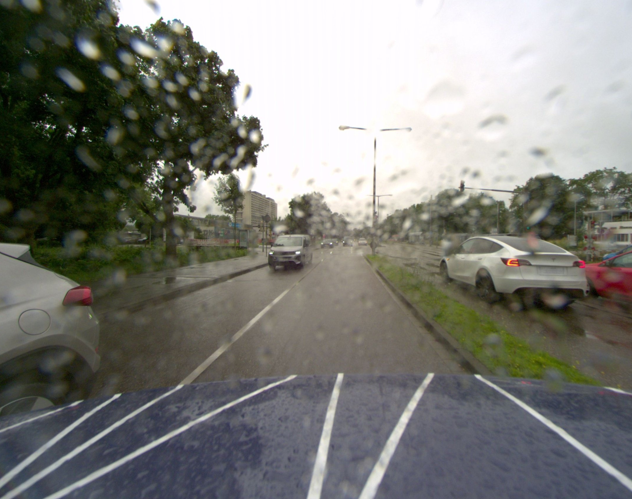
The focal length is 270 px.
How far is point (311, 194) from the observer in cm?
6198

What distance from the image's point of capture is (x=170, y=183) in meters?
14.5

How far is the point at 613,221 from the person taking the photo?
52.3 metres

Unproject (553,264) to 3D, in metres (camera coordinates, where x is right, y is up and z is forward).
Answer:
(4.52, -0.29, 4.68)

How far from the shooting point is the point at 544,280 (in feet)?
15.6

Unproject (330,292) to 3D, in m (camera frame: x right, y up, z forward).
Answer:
(0.48, -1.30, 8.04)

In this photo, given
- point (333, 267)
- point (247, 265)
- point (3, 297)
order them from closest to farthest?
point (3, 297)
point (333, 267)
point (247, 265)

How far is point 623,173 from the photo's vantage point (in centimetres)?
5748

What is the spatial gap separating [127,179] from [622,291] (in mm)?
16214

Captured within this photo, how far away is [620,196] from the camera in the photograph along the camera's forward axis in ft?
190

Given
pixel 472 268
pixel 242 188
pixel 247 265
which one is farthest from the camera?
pixel 242 188

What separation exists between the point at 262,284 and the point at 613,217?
79405 mm

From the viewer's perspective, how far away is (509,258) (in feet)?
17.8

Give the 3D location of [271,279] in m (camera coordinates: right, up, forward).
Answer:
(-1.82, -1.24, 11.51)

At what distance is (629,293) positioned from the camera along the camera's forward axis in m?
5.15

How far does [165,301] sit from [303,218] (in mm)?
50290

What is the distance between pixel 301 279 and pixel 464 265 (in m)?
6.27

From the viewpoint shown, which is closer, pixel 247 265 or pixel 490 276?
pixel 490 276

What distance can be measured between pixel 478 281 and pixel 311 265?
1080 cm

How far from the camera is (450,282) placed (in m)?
8.36

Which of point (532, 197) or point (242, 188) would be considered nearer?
point (242, 188)

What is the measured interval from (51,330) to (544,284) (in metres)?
6.76
